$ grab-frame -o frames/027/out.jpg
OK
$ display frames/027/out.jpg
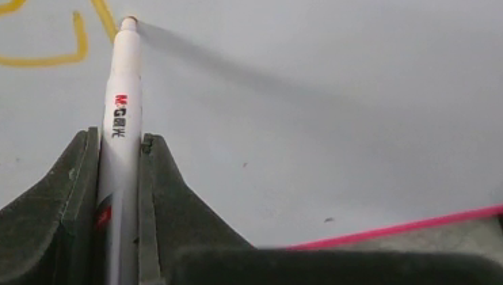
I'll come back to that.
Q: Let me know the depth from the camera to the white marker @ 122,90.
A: About 0.142 meters
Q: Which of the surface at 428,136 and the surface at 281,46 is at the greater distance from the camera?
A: The surface at 428,136
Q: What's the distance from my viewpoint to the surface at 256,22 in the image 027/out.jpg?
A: About 0.188 meters
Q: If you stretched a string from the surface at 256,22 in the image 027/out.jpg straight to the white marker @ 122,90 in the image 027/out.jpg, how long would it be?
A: About 0.062 meters
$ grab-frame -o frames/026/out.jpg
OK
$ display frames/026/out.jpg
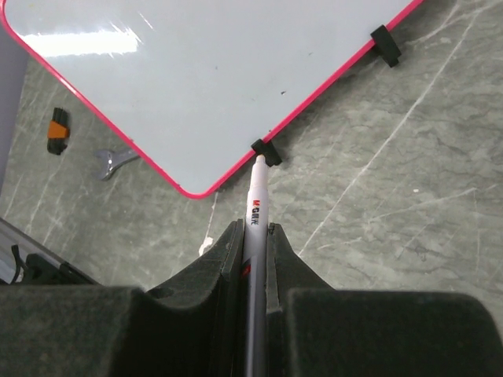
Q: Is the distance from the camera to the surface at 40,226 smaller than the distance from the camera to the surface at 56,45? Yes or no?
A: No
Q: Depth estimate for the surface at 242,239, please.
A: About 0.113 meters
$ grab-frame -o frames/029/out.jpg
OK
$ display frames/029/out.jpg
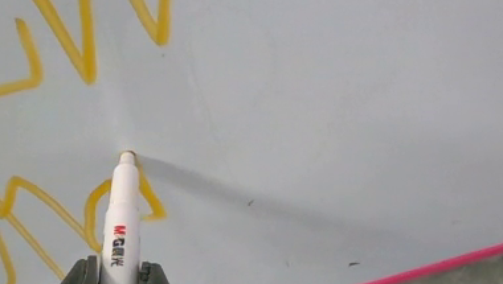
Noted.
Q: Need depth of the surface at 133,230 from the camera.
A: About 0.144 meters
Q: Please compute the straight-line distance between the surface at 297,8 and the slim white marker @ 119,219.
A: About 0.072 meters
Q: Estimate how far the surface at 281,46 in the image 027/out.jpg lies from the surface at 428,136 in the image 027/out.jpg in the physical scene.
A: About 0.089 meters
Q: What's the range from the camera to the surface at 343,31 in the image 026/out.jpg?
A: About 0.297 meters
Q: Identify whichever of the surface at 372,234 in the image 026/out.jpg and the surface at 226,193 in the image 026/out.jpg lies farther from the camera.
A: The surface at 226,193 in the image 026/out.jpg
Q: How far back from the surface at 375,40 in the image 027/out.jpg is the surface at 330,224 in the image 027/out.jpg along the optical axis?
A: About 0.097 meters
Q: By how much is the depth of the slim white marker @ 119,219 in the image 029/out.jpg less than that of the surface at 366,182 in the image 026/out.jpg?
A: 0.176 meters
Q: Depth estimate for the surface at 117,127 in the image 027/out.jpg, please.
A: About 0.132 meters
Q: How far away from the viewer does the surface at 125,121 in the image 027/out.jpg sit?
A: About 0.134 meters
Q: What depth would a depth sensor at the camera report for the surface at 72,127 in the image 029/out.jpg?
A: About 0.168 meters
